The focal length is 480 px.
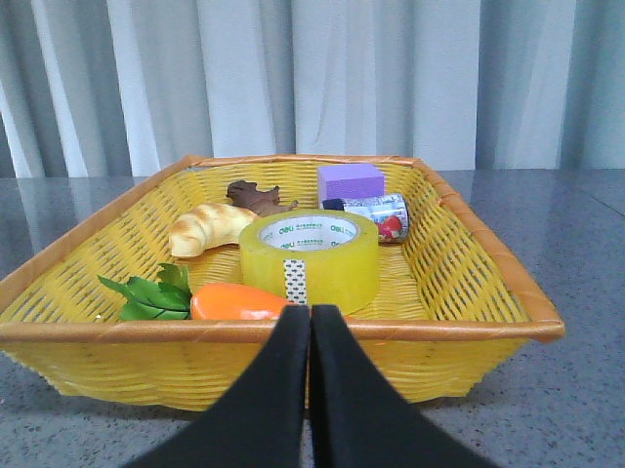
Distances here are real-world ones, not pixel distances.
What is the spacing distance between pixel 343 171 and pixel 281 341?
42.1 cm

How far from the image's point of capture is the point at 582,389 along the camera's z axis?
283 millimetres

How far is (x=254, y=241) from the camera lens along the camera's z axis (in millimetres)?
361

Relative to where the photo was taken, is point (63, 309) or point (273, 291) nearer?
point (63, 309)

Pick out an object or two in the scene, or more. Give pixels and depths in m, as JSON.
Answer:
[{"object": "tape", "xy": [310, 258], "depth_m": 0.328}, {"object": "orange carrot", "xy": [239, 301], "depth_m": 0.298}]

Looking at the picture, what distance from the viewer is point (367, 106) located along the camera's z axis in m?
0.711

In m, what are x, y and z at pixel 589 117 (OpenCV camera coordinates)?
(0.424, -0.159, 0.735)

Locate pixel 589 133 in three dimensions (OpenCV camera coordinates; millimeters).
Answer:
(427, -137, 741)

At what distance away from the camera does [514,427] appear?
25.6 centimetres

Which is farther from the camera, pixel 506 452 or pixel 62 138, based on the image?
pixel 62 138

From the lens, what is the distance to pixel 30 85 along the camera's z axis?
74.4cm

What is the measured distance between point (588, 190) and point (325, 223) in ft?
1.369

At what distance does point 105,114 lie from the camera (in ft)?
2.522

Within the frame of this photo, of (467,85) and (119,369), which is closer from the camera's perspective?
(119,369)

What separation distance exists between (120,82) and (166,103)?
7.1 centimetres

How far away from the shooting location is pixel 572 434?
0.251m

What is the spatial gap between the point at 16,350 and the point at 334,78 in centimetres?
56.8

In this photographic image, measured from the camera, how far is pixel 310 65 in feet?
2.251
